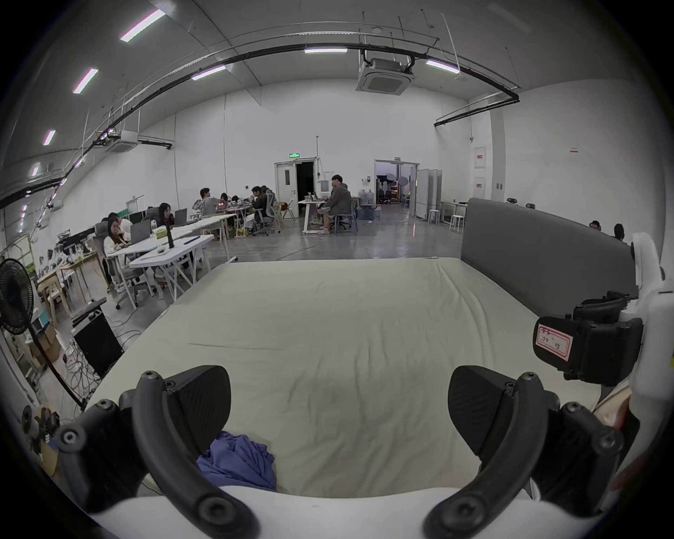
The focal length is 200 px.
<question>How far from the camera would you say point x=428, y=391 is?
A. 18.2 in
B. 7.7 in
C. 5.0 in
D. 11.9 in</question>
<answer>A</answer>
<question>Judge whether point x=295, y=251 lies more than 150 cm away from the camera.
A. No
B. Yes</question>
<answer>B</answer>
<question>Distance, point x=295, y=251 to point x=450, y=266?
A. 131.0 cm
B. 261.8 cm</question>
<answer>B</answer>
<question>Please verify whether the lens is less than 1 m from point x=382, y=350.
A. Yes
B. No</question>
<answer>A</answer>
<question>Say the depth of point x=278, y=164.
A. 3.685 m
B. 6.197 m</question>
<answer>B</answer>
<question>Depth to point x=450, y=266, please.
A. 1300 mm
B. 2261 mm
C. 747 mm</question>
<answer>A</answer>
